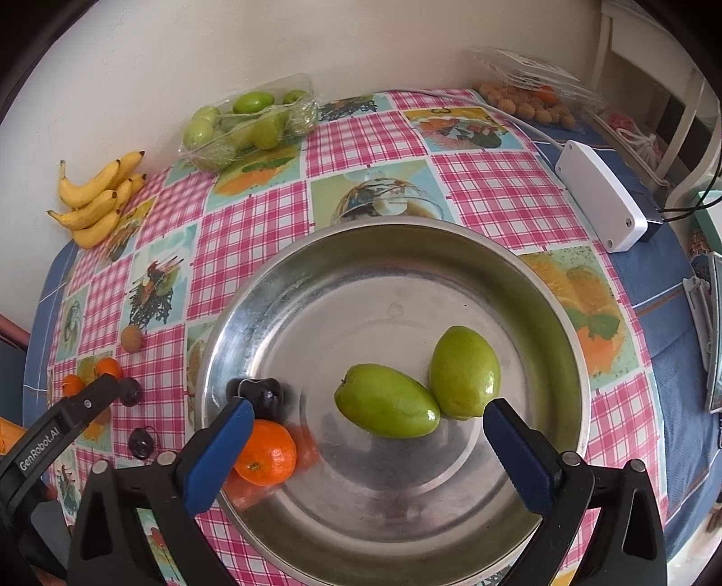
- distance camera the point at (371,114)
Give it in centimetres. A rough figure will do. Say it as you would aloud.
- twenty-nine centimetres
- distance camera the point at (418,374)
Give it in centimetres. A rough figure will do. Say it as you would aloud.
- seventeen centimetres
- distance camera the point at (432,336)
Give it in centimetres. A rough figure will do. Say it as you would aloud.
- eighteen centimetres
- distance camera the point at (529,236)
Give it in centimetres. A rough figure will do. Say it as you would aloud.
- nineteen centimetres
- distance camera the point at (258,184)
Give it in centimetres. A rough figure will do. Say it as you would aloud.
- twenty-six centimetres
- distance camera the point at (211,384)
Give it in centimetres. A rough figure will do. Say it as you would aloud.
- fifteen centimetres
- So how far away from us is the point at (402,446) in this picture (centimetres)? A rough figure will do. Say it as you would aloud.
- fifteen centimetres
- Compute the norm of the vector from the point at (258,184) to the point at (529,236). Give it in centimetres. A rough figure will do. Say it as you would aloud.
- twenty-seven centimetres
